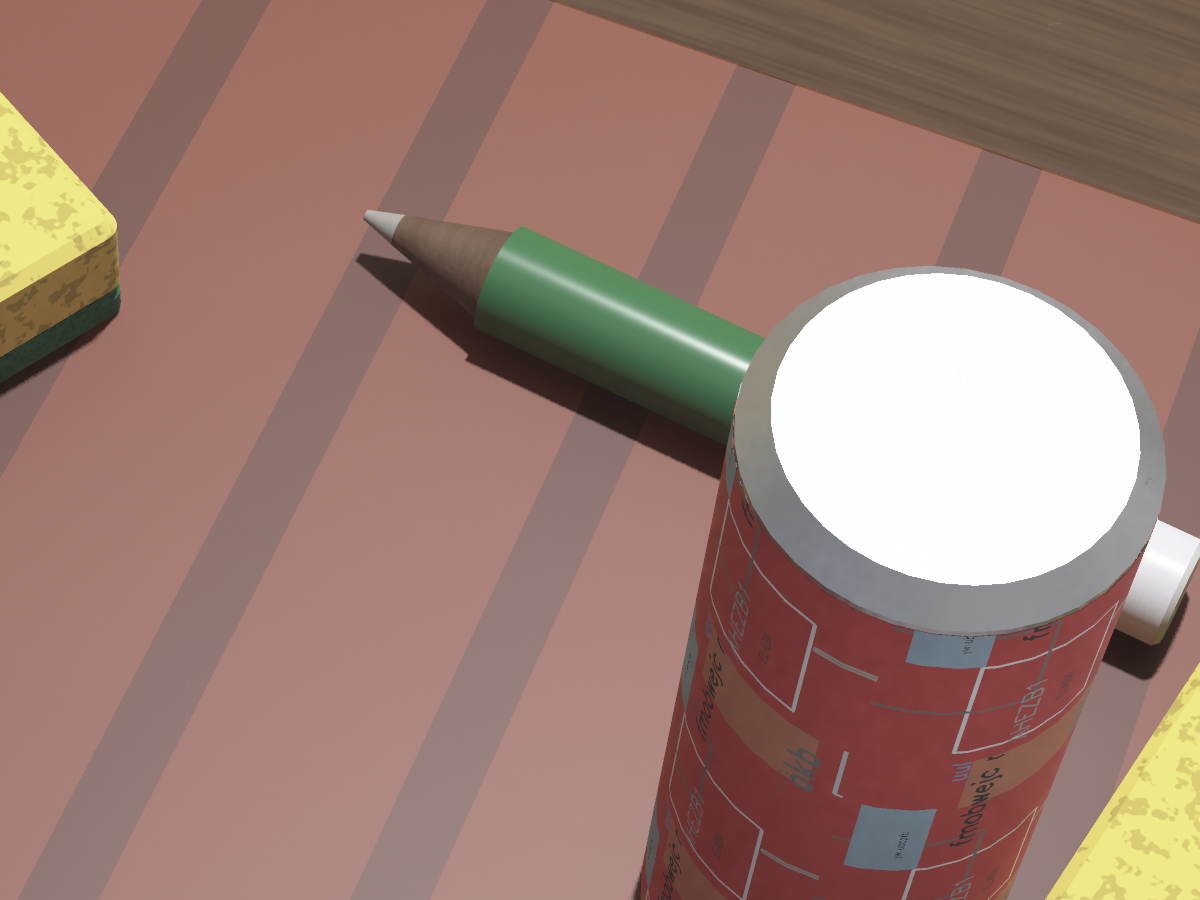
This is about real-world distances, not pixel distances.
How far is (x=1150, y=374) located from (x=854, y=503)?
0.190m

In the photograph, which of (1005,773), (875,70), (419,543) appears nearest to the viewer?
(1005,773)

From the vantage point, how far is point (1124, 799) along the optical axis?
528mm

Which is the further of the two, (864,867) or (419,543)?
(419,543)

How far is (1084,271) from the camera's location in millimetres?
620

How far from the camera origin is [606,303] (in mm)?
586

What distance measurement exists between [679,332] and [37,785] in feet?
0.409

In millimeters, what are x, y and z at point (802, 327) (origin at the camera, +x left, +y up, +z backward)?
(-25, 15, -445)

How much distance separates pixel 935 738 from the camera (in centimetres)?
44.9

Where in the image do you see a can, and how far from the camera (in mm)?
(902,593), 427 mm

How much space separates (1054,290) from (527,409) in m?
0.094

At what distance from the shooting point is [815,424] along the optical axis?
437mm

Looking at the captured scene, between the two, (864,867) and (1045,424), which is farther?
(864,867)

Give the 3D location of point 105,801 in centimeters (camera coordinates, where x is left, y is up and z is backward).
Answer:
(7.5, -5.3, -55.1)

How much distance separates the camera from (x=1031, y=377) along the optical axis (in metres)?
0.443

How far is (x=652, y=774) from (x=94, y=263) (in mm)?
122

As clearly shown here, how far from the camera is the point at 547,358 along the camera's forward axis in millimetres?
593

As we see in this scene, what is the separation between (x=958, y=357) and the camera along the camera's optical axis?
0.444 m
